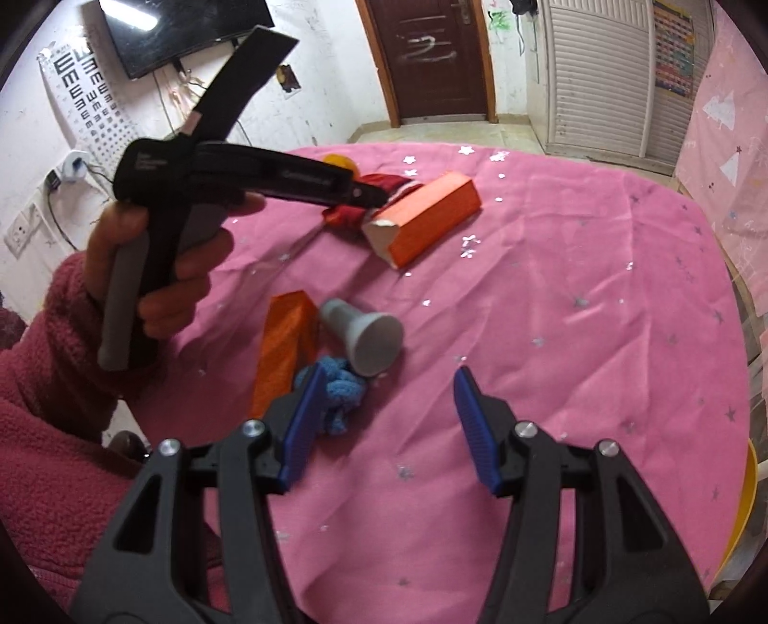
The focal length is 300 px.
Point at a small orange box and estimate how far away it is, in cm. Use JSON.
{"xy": [403, 230], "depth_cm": 18.7}
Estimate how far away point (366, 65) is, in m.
1.80
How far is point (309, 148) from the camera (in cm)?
37.2
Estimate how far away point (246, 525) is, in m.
0.04
